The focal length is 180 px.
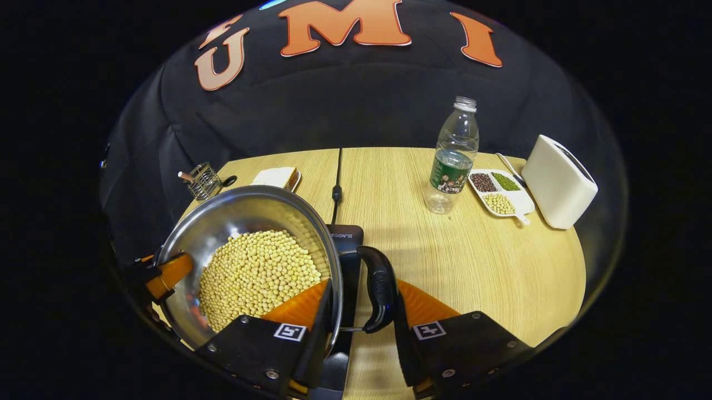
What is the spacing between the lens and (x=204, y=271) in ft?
0.618

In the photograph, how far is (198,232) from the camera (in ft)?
0.640

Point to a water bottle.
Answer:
(454, 161)

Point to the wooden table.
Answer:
[489,267]

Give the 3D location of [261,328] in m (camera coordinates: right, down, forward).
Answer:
(-0.043, 0.058, 0.061)

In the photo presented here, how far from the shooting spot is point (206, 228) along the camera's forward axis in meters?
0.201

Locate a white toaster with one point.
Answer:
(558, 184)

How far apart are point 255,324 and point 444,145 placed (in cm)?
27.6

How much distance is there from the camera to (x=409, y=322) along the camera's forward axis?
0.245ft

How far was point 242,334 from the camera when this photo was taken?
53 mm

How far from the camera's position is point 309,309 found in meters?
0.091

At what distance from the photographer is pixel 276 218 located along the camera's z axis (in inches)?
8.50

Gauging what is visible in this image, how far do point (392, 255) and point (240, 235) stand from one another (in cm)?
22.5

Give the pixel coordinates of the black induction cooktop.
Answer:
(348,238)

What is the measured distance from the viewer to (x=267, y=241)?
217 millimetres

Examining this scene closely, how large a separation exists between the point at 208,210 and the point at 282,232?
0.392 ft

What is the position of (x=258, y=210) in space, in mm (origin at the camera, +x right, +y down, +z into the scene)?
(-123, -10, 215)

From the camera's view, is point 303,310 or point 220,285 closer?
point 303,310

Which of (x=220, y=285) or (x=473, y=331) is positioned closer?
(x=473, y=331)

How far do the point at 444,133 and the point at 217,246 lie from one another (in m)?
0.367

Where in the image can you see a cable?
[337,196]

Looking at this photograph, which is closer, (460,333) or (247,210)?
(460,333)
